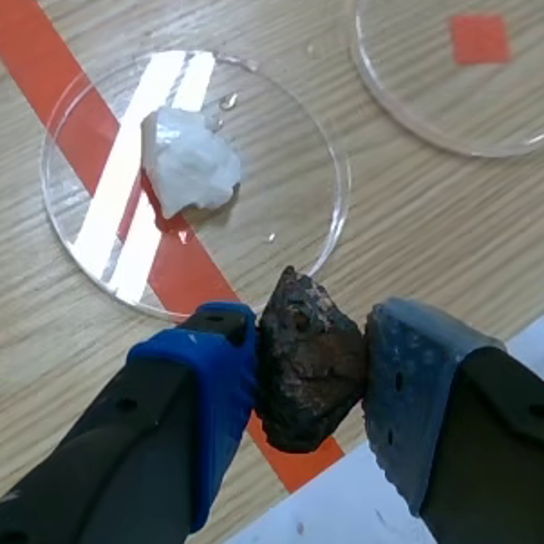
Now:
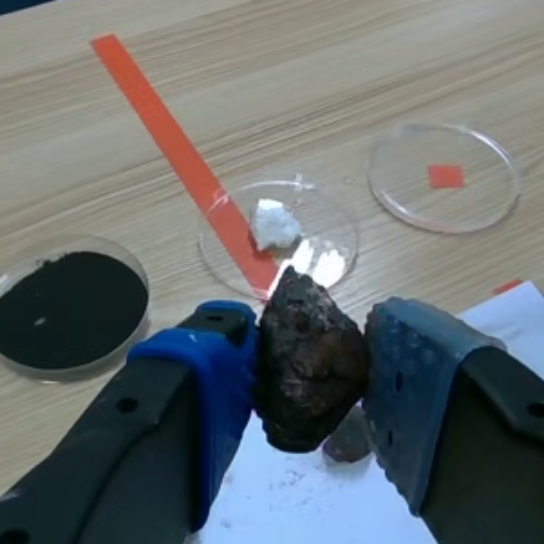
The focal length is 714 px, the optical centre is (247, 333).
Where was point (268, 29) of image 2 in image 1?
out of view
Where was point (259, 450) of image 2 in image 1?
out of view
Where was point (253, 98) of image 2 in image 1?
out of view
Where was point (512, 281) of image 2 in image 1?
out of view
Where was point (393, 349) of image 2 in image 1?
on the gripper
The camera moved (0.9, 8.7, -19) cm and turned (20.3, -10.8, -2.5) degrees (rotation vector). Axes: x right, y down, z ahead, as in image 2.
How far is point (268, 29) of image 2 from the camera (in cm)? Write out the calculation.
Match in image 1: out of view, so can't triangulate
Estimated depth ≈ 52.7 cm
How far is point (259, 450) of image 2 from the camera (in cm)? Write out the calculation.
Match in image 1: out of view, so can't triangulate
Estimated depth ≈ 33.4 cm
